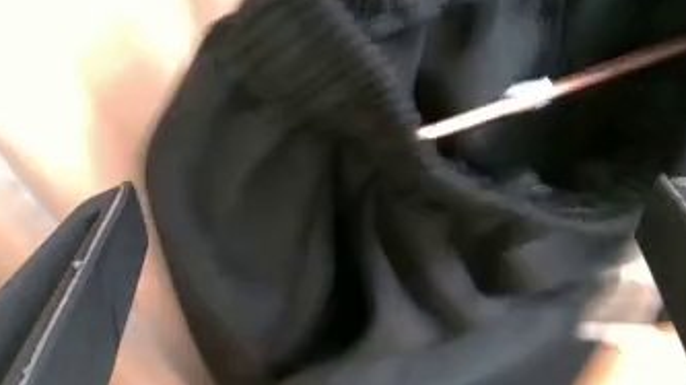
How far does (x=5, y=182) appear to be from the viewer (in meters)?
0.614

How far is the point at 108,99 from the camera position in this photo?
688mm

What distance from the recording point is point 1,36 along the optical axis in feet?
1.914

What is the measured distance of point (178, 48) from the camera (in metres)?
0.729

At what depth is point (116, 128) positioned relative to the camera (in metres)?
0.710

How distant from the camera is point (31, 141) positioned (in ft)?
2.088

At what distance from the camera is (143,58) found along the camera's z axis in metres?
0.705
